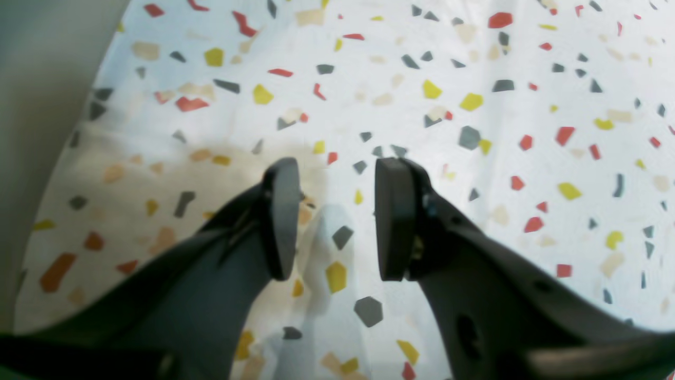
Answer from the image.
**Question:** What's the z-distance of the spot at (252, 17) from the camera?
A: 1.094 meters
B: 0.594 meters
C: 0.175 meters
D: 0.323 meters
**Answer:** C: 0.175 meters

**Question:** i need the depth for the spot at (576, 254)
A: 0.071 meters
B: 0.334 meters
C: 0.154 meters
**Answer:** C: 0.154 meters

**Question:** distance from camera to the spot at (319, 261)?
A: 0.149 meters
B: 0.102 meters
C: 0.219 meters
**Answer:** A: 0.149 meters

